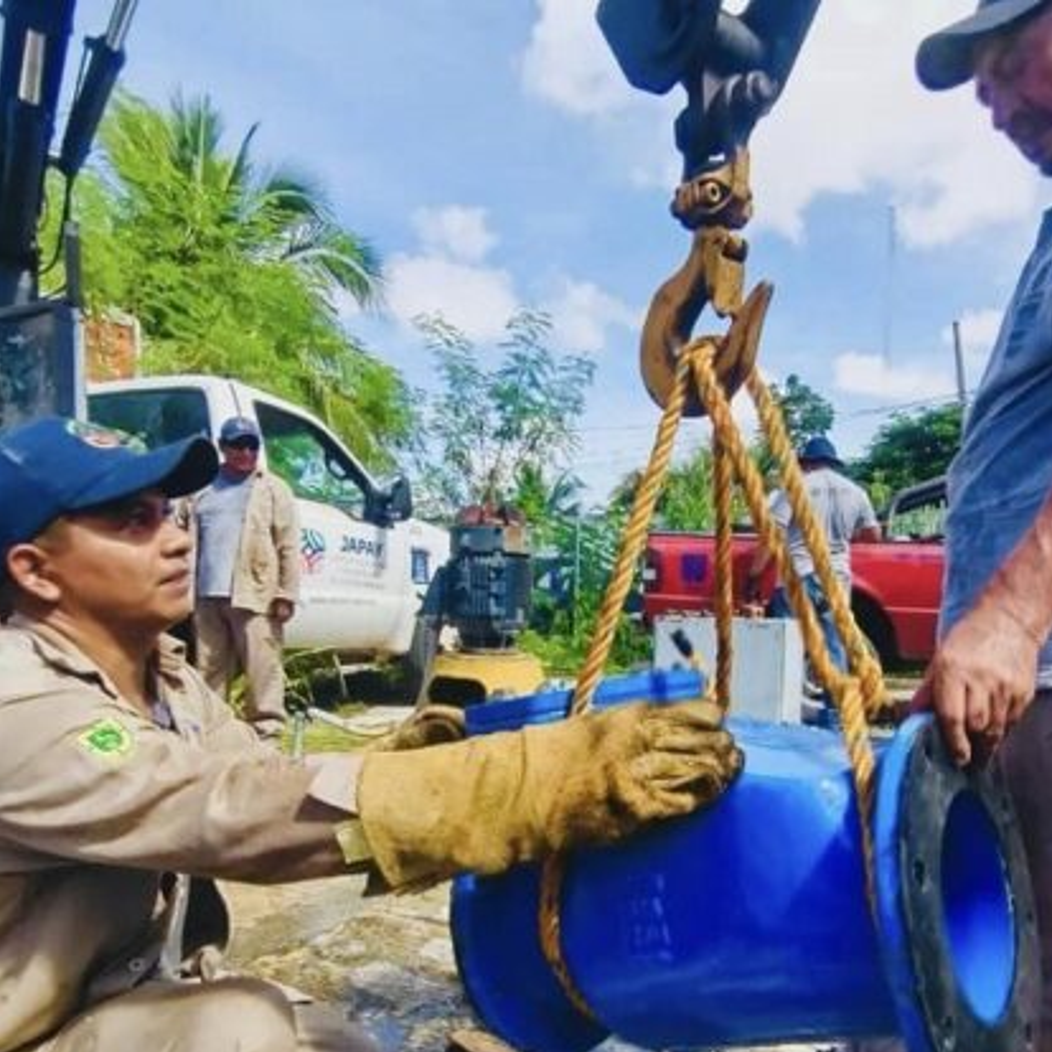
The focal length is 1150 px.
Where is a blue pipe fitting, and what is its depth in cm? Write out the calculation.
Pixel: (781, 918)
Edge pixels: (451, 903), (1030, 923)
Span in pixels = sqrt((1030 - 451)^2 + (923 - 903)^2) = 579 px
Actual span ≈ 68.8 cm
Distance = focal length * actual span / span in pixels = 1150 * 68.8 / 579 = 136.6 cm
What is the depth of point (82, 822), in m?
1.358
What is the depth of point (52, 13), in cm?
379.2
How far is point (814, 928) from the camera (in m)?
1.331
